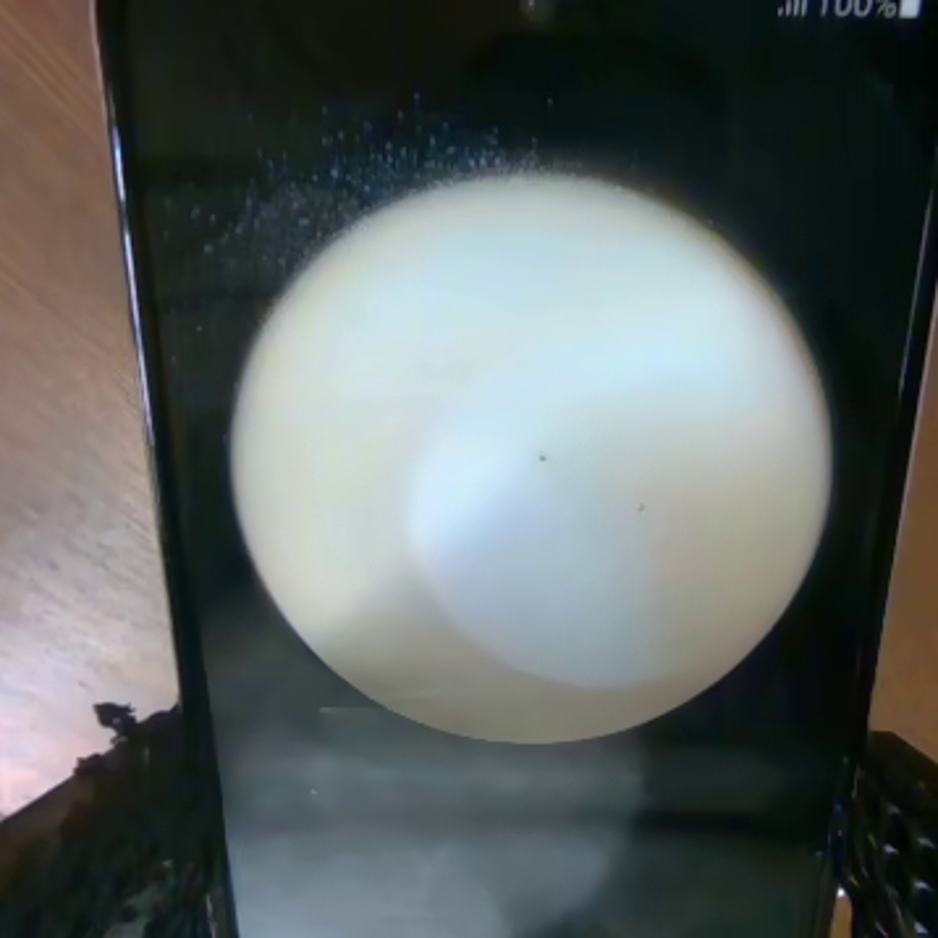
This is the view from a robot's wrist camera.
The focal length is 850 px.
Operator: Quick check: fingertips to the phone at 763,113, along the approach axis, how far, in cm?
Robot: 0.6 cm
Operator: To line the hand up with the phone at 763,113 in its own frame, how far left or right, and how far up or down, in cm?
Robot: 2.0 cm to the right, then 6.8 cm up
